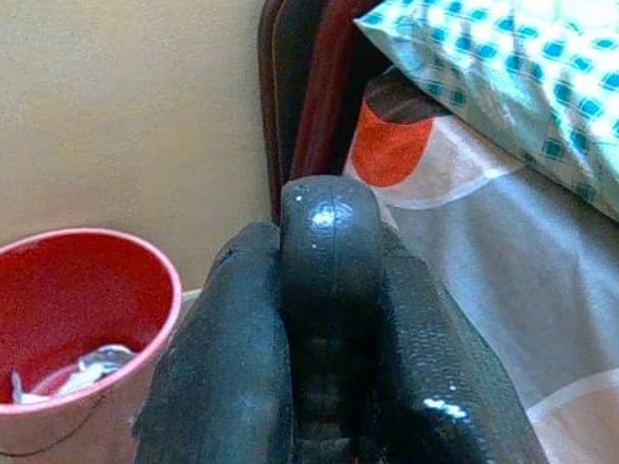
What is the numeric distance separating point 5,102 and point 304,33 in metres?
0.355

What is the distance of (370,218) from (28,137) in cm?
65.3

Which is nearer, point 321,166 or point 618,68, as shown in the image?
point 618,68

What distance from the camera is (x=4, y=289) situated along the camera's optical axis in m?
0.694

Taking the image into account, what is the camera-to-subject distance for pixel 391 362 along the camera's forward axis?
0.063 metres

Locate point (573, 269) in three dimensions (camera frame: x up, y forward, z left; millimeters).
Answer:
(-28, 419, -199)

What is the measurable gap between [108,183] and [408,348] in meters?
0.702

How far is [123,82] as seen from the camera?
622 millimetres

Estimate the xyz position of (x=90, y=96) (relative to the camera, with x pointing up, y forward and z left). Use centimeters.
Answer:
(16.2, 61.5, 26.1)

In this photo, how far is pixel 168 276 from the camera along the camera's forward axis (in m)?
0.706

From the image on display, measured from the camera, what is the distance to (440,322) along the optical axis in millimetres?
66

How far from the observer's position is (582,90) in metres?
0.403

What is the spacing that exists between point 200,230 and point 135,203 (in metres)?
0.118

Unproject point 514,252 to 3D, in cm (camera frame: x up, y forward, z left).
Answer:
(-1.7, 45.8, -17.0)

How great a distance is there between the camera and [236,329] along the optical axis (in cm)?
6.2

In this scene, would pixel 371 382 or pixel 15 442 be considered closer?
pixel 371 382

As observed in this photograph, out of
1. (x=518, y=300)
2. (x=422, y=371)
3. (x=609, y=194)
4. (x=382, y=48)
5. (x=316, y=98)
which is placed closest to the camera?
(x=422, y=371)

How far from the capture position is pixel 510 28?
1.484 feet

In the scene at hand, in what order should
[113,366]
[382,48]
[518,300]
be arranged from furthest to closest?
[113,366]
[382,48]
[518,300]

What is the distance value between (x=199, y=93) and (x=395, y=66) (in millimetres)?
250

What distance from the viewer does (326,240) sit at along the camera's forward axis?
6.7 cm

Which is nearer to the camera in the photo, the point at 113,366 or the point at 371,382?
the point at 371,382
